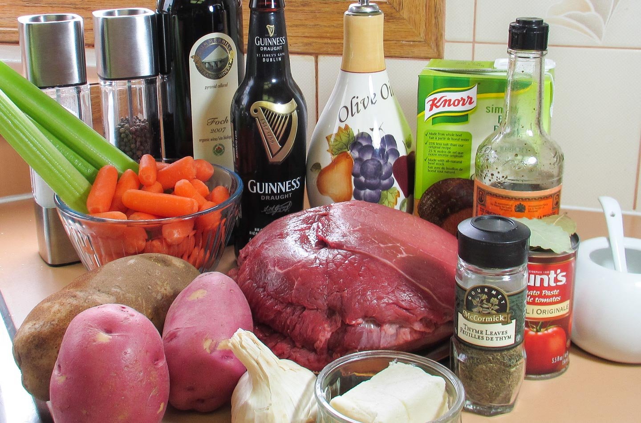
Query: How far away does the tomato paste can sit from the point where this was shot, in cm? Format: JSON
Result: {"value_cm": 66.4}
Query: how far is it the mccormick spice jar @ [491, 311] to the glass bowl of carrots @ [156, 213]
Report lengths in cm. Format: JSON
Result: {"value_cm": 25.6}
Query: Depth reading at the mccormick spice jar @ [491, 311], in cm? Format: JSON
Result: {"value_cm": 62.3}
Query: What distance is the stainless steel salt grinder @ [66, 88] from the camera at, in cm? Format: JSON
Result: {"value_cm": 78.6}
Query: Tell me the distance from the camera to the knorr broth carton @ [457, 132]. Report lengths in cm. Format: JSON
Result: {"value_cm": 77.2}
